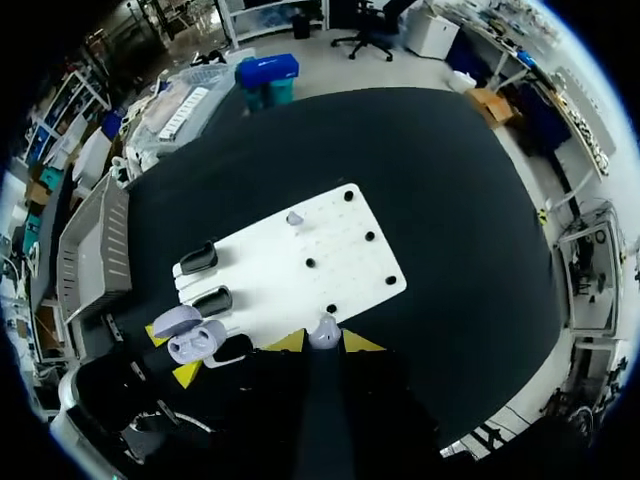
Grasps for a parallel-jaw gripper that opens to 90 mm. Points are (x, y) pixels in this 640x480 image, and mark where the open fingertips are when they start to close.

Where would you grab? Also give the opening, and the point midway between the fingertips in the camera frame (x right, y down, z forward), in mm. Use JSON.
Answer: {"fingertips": [[288, 236], [304, 214]], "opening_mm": 35, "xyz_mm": [-34, -32, 258]}

